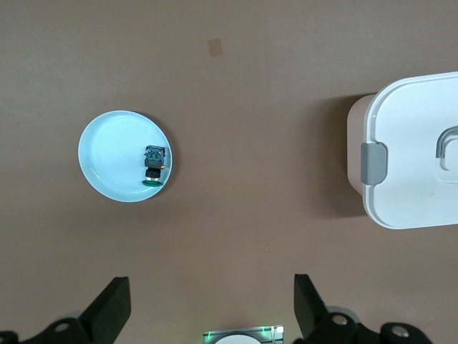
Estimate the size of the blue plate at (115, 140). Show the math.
Physical size ≈ 18.6 cm
Edge pixels: (91, 122), (159, 190)
Size in pixels = √((159 - 91)² + (190 - 122)²) = 96 px
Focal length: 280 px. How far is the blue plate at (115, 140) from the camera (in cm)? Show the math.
Depth = focal length × physical size / size in pixels = 280 × 18.6 / 96 = 54.2 cm
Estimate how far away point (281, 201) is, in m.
0.595
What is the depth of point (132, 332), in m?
0.678
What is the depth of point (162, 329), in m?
0.676
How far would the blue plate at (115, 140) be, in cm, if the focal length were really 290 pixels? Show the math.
Depth = focal length × physical size / size in pixels = 290 × 18.6 / 96 = 56.2 cm
